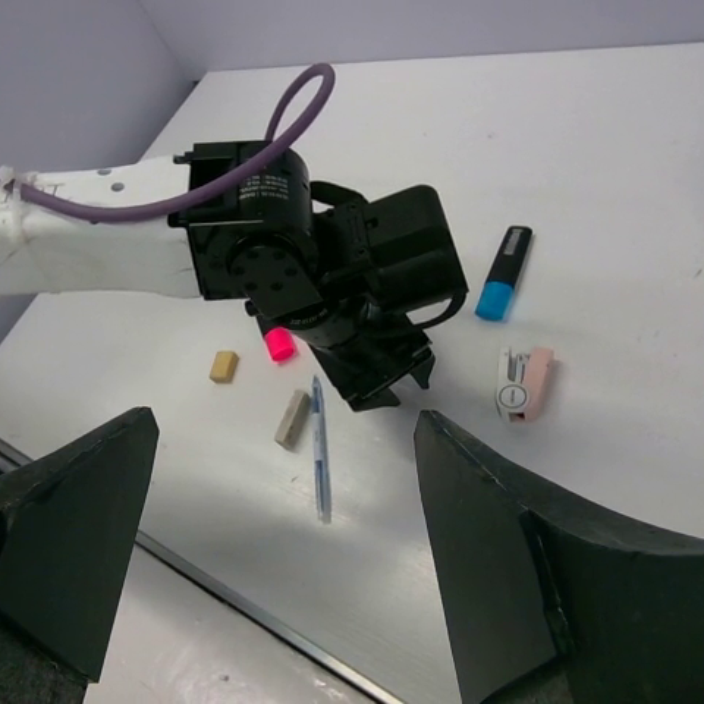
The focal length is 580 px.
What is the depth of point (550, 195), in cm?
57.2
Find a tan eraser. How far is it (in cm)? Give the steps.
Location: (297, 411)
Edges: (283, 446), (305, 392)
Size in pixels = √((305 − 283)² + (446 − 392)²) = 58 px
Physical size ≈ 5.6 cm
Depth = focal length × physical size ÷ size in pixels = 580 × 5.6 ÷ 58 = 56.0 cm
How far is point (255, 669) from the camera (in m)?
0.445
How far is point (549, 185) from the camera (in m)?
0.578
